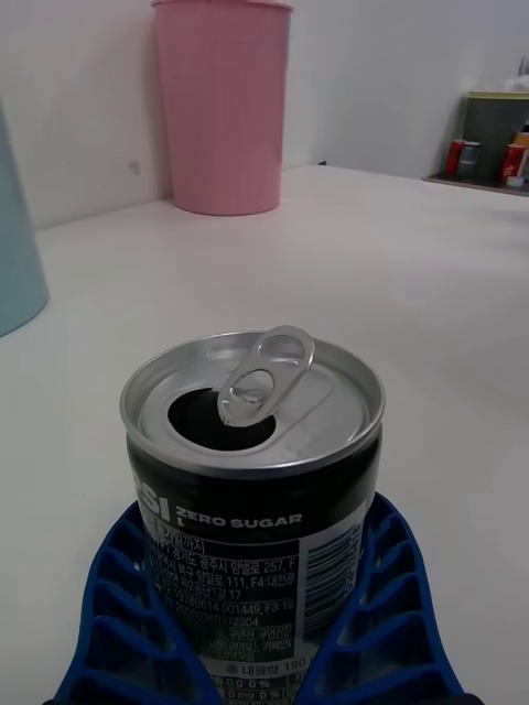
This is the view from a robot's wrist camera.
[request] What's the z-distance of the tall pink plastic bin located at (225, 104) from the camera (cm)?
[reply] Estimated at 49.5 centimeters.
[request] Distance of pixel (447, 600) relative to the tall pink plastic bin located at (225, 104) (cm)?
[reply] I'd say 52.1 centimeters.
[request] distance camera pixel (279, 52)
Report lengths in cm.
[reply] It's about 48.9 centimeters away.
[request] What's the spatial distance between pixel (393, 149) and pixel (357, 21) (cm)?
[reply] About 36.6 centimeters.
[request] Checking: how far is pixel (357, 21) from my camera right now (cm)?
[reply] The depth is 81.9 centimeters.
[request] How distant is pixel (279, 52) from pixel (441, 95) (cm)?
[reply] That's roughly 94.6 centimeters.
